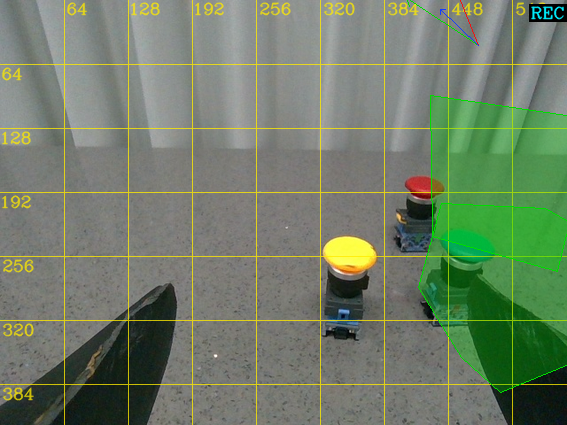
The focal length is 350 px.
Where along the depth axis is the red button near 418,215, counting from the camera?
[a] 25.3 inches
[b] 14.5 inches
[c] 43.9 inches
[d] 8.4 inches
b

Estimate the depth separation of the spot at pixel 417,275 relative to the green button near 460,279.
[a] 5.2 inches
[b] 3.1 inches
b

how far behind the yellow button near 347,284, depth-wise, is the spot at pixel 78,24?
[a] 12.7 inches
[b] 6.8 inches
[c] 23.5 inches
a

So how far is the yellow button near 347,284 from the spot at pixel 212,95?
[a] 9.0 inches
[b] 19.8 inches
b

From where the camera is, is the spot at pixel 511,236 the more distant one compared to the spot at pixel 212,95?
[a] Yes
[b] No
b

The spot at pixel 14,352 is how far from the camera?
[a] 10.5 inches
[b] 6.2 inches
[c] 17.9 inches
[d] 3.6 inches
a

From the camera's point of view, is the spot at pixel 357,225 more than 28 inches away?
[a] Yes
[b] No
b

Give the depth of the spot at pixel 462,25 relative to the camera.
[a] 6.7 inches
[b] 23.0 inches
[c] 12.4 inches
b

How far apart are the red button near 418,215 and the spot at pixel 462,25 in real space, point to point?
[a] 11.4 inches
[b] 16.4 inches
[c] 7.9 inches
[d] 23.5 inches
b

